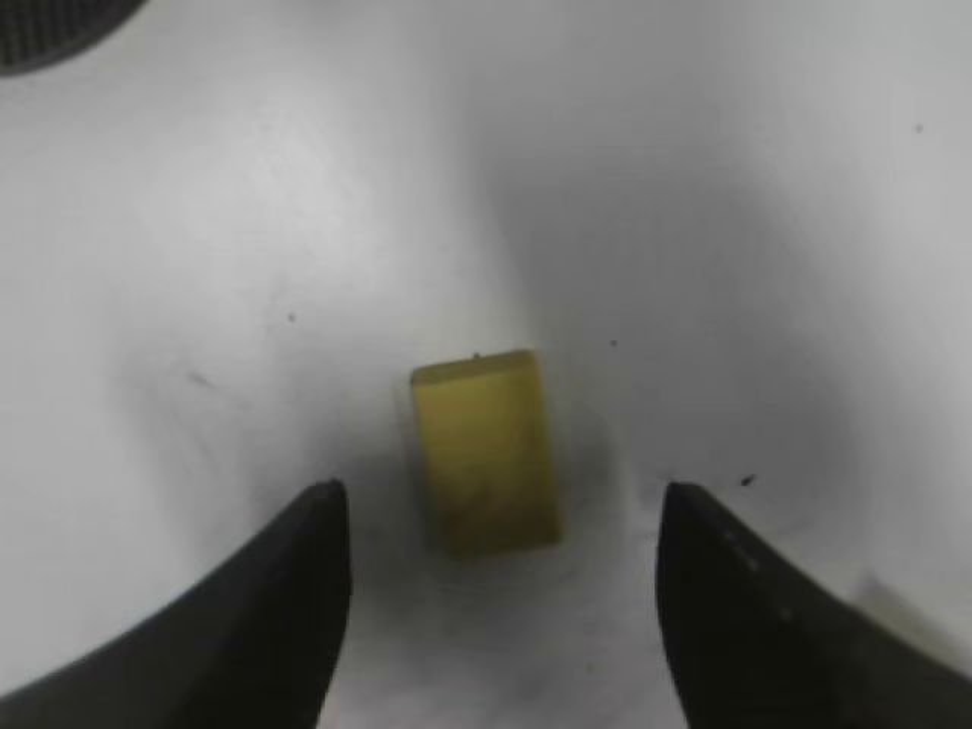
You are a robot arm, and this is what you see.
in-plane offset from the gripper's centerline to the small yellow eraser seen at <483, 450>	0.003 m to the left; 0.006 m up
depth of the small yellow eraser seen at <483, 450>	0.133 m
